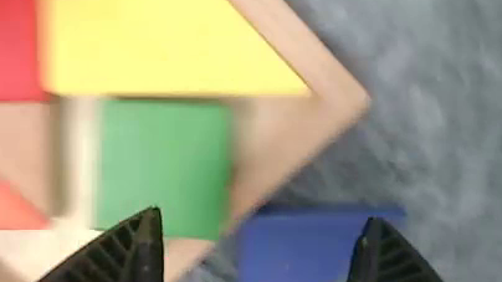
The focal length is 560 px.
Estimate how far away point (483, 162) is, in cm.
17.4
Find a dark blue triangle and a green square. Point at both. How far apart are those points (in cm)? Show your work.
Dark blue triangle: pixel (292, 259), depth ~ 17.1 cm
Green square: pixel (164, 165), depth ~ 15.6 cm
Gap in the image plane ~ 4.8 cm
Depth gap = 17.1 - 15.6 = 1.5 cm
Distance = sqrt(gap in the image plane**2 + depth gap**2) = sqrt(4.8**2 + 1.5**2) = 5.0 cm
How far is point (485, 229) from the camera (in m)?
0.180
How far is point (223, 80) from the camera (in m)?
0.152
